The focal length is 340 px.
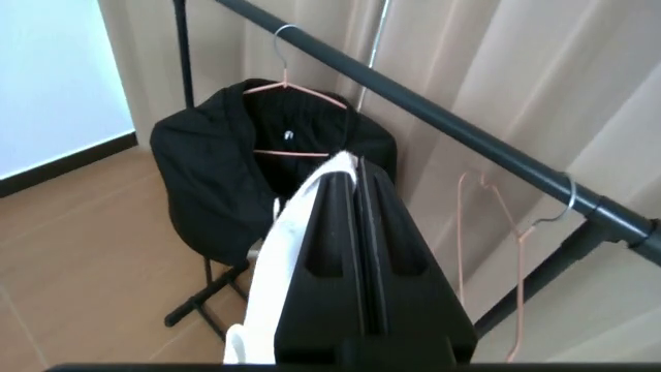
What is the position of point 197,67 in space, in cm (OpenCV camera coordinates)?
(-43.3, -39.2, 112.4)

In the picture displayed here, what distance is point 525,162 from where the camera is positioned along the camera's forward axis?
0.334 meters

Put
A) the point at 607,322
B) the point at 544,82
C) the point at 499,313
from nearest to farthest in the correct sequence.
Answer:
1. the point at 499,313
2. the point at 544,82
3. the point at 607,322

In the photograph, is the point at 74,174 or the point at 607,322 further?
the point at 74,174

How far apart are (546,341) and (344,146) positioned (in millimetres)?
649

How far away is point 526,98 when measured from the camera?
1.835ft

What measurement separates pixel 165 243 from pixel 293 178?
3.759 ft

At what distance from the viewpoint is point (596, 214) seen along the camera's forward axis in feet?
1.013

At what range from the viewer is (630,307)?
23.58 inches

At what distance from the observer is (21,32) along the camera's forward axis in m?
1.256

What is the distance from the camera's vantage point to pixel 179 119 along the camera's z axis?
550 mm

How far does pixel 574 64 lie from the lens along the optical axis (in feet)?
1.621

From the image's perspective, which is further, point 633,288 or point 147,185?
point 147,185

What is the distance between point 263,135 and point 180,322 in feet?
3.434

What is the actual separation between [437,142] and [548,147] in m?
0.188

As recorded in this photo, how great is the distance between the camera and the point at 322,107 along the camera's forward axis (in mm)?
594

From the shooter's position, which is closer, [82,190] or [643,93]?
[643,93]

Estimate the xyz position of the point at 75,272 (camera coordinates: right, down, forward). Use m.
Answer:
(-1.018, 0.358, 1.348)

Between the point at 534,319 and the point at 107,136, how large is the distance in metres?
1.956

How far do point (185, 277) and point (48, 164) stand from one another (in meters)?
0.874

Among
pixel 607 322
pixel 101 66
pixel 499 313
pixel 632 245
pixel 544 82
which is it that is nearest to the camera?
pixel 632 245

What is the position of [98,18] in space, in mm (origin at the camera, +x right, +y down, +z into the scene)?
(-967, -705, 1409)

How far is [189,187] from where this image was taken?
2.033ft
